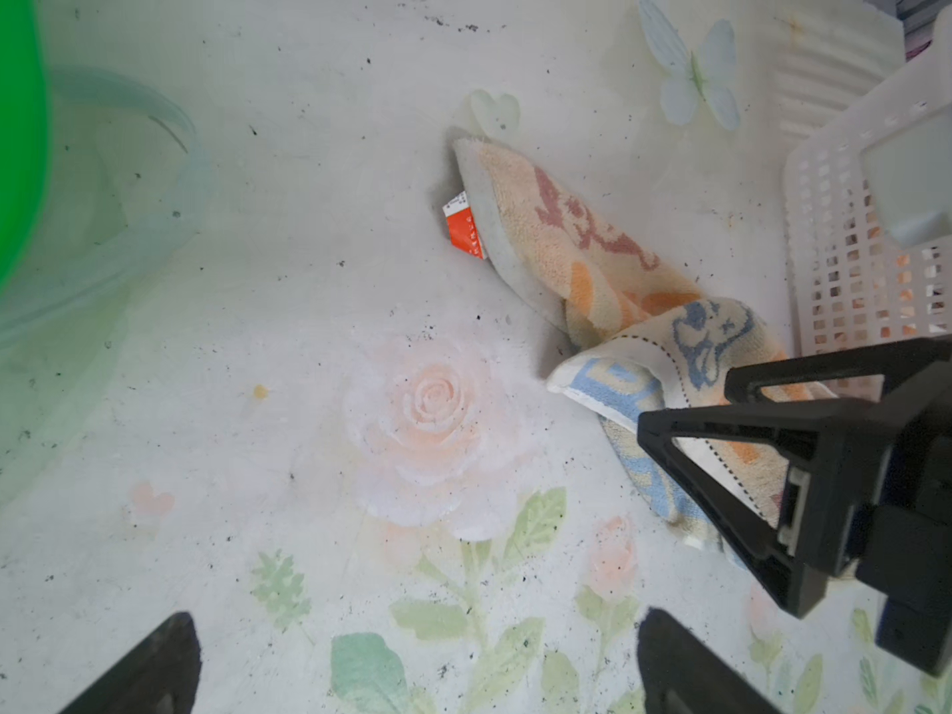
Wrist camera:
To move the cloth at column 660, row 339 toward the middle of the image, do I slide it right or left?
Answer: Left
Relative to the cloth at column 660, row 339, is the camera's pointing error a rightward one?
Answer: No
